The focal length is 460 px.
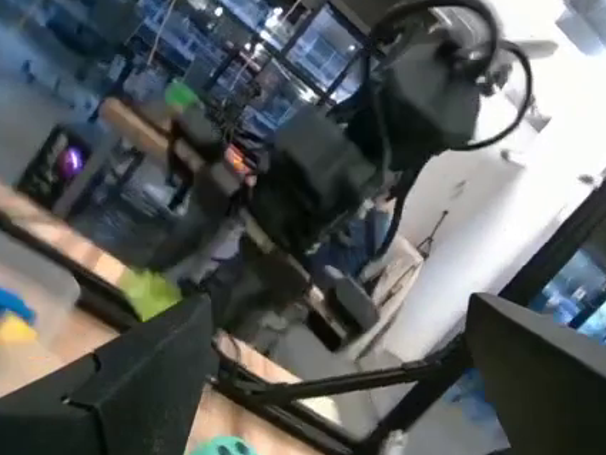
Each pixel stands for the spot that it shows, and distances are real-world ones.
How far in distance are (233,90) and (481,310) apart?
401.8 centimetres

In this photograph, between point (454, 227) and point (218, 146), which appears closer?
point (218, 146)

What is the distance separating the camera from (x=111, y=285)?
2.313ft

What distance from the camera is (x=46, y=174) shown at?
2.17 meters

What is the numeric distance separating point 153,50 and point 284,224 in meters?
3.92

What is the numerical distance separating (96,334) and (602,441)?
643 mm

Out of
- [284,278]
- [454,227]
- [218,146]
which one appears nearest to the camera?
[284,278]

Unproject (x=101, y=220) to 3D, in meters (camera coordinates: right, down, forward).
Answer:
(-1.020, -0.036, 2.342)

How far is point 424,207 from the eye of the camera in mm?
4687

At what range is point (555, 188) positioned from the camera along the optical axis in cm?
408.7

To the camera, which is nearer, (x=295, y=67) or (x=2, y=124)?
(x=2, y=124)

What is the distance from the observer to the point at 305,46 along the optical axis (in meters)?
4.02

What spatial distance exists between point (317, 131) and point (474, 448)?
436.2 cm

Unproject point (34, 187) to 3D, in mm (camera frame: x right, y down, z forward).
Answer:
(-1266, -189, 2175)

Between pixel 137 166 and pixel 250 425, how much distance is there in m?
2.48

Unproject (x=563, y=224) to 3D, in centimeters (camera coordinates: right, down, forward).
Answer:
(39.7, -0.4, 69.6)

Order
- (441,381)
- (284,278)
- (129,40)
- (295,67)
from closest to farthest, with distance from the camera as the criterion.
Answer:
(284,278) < (441,381) < (129,40) < (295,67)

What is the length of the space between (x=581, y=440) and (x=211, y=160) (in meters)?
0.27

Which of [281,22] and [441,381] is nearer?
[441,381]

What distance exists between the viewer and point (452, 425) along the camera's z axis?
159.13 inches

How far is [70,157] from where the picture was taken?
85.26 inches

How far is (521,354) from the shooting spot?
8.4 centimetres

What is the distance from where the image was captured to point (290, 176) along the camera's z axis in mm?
282
